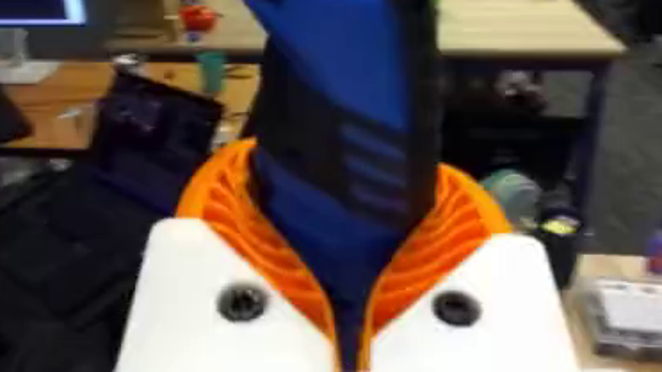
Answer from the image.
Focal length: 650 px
depth at pixel x=630, y=360: 857 mm
pixel x=98, y=291 to pixel x=540, y=34 dist: 1949 mm
pixel x=648, y=15 depth beyond pixel x=540, y=34: 2421 mm
sensor-to-pixel x=187, y=107 distance: 1157 mm
pixel x=602, y=291 range from camera: 915 mm
distance between pixel x=657, y=175 and pixel x=630, y=360: 2463 mm
nearer of pixel x=657, y=175 and pixel x=98, y=291: pixel x=98, y=291
